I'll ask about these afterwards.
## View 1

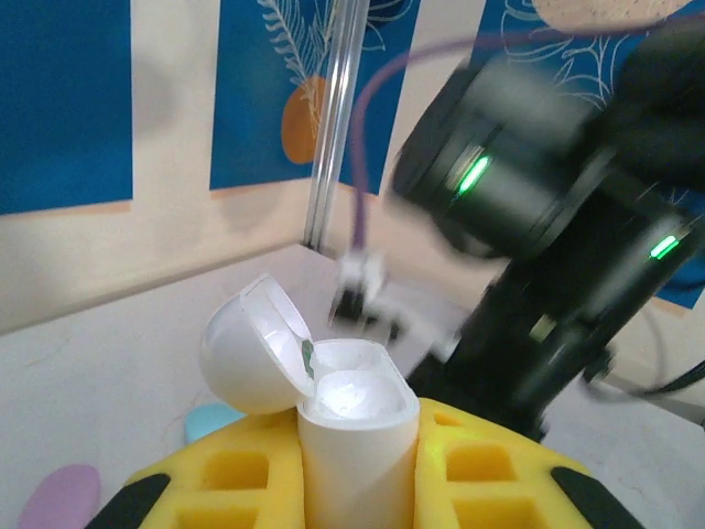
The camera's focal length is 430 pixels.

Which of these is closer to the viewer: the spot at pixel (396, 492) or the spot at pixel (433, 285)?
The spot at pixel (396, 492)
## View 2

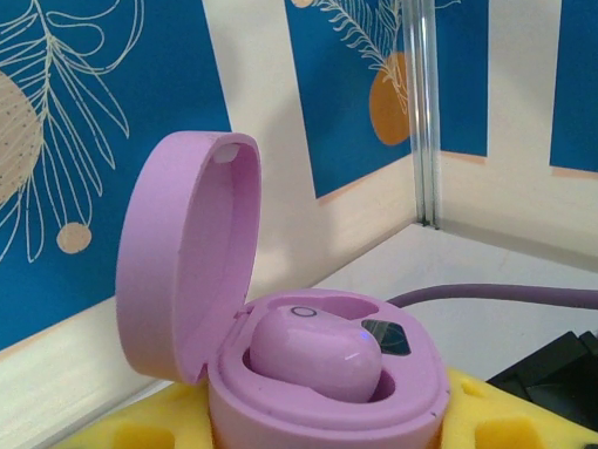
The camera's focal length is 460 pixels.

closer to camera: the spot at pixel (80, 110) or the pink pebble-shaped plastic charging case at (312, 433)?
The pink pebble-shaped plastic charging case at (312, 433)
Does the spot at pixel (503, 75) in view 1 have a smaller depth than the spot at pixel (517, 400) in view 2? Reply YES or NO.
NO
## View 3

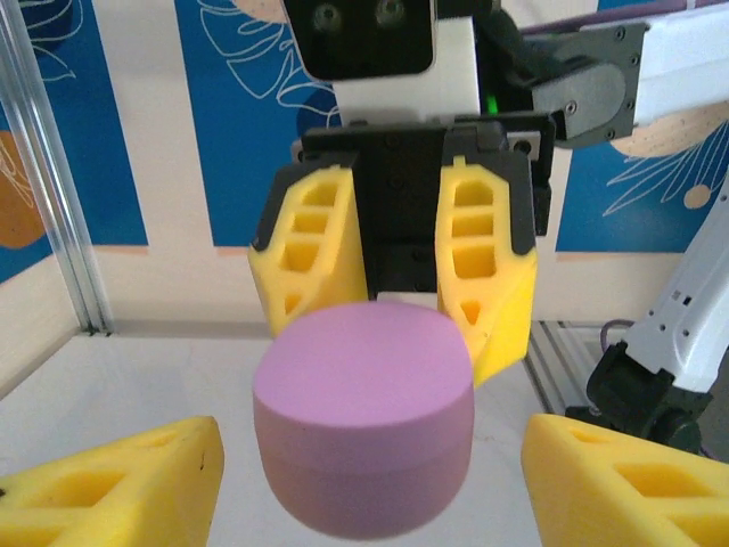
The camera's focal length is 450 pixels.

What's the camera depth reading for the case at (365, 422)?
7.0 cm
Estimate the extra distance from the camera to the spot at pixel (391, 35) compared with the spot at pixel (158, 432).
4.9 cm
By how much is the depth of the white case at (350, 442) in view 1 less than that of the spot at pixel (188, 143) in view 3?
59.5 cm
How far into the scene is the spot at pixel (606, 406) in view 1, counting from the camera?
56.8 cm
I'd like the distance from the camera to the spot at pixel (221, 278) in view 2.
9.9 cm
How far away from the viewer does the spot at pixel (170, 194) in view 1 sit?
62.2 cm
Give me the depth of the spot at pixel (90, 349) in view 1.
48.4 cm
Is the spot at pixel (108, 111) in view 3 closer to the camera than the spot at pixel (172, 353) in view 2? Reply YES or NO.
NO
